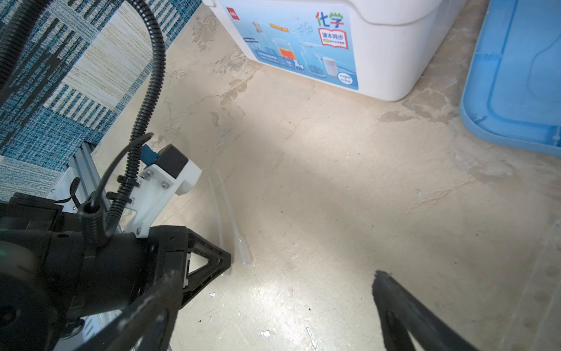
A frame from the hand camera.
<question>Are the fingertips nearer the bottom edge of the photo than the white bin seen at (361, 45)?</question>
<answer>Yes.</answer>
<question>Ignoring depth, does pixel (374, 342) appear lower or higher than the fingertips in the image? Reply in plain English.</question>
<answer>In the image, pixel (374, 342) appears lower than the fingertips.</answer>
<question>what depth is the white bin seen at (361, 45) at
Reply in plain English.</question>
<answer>It's about 0.171 metres away.</answer>
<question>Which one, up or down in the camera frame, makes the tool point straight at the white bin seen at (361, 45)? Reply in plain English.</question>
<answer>It's up.</answer>
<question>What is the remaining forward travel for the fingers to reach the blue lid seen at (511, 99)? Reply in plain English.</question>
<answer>The blue lid seen at (511, 99) is 0.126 metres ahead.</answer>
